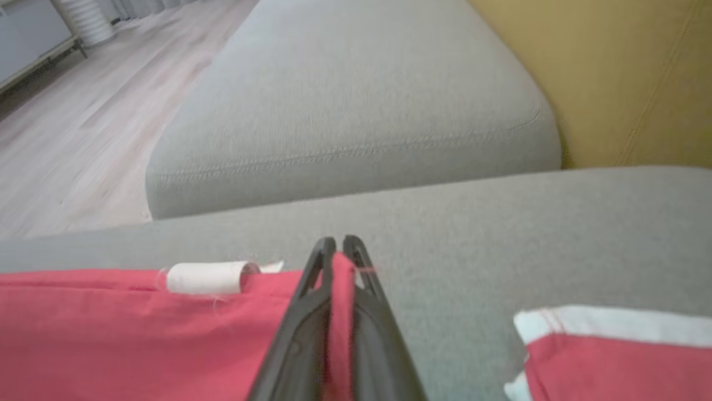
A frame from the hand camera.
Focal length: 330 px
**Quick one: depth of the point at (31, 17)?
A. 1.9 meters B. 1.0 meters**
A

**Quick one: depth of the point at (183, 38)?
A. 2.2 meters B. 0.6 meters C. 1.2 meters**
A

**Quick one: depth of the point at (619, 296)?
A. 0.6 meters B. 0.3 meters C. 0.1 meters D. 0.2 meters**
D

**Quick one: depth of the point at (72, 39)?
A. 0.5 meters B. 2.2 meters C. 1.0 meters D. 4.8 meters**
B

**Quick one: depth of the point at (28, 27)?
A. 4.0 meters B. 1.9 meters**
B

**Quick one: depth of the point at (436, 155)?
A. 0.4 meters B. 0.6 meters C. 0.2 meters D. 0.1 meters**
A

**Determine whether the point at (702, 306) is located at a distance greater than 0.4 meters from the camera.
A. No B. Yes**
A

